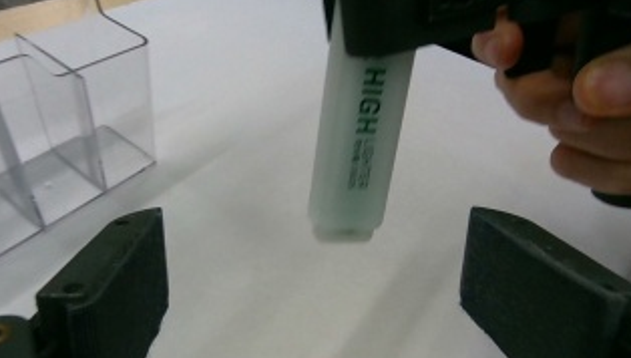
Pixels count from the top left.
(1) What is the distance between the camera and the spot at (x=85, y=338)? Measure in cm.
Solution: approximately 6.0cm
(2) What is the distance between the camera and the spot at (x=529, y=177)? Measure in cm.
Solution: approximately 35.2cm
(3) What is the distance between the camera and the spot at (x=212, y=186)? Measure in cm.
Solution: approximately 28.1cm
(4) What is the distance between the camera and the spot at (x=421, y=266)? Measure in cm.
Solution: approximately 26.5cm
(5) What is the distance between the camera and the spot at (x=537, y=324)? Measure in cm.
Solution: approximately 7.9cm
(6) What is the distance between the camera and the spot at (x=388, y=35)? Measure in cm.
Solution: approximately 11.5cm
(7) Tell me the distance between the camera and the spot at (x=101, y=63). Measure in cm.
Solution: approximately 20.8cm
